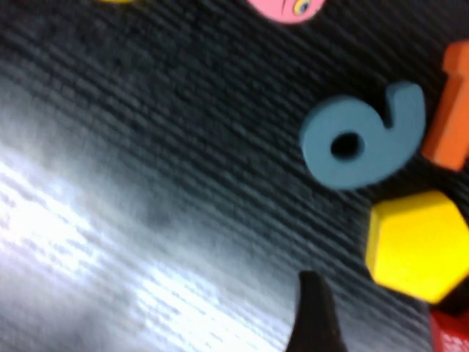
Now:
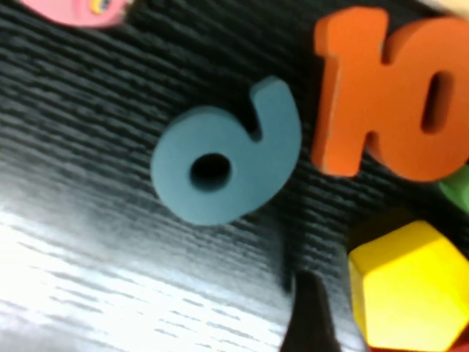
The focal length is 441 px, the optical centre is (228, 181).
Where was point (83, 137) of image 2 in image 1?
[251, 105]
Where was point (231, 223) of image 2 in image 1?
[346, 192]
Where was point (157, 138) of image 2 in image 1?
[304, 115]
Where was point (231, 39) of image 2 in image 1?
[381, 48]
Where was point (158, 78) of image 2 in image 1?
[318, 69]
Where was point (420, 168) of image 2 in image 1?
out of view
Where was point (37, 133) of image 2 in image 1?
[219, 96]
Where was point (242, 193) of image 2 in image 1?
[367, 167]
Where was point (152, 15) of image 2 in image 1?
[326, 21]
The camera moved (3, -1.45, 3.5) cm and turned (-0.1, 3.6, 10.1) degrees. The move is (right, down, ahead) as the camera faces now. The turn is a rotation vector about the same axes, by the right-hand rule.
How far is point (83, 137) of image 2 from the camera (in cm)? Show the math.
Match in image 1: (251, 105)
Lens distortion: small
Corrected for the turn = (251, 105) rotated by (0.1, -3.6, -10.1) degrees = (210, 104)
Shift in x = 210 - 83 = 127 px
Pixels from centre = 210 - 228 = -18 px
Depth = (focal length · move right - pixels from centre · move ahead) / shift = (441 · 3 - (-18) · 3.5) / 127 = (1323 - (-63)) / 127 = 1386 / 127 = 10.9 cm
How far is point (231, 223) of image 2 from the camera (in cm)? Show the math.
Match in image 1: (346, 192)
Lens distortion: small
Corrected for the turn = (346, 192) rotated by (0.1, -3.6, -10.1) degrees = (317, 173)
Shift in x = 317 - 231 = 86 px
Pixels from centre = 317 - 228 = 89 px
Depth = (focal length · move right - pixels from centre · move ahead) / shift = (441 · 3 - 89 · 3.5) / 86 = (1323 - 311.5) / 86 = 1011.5 / 86 = 11.8 cm
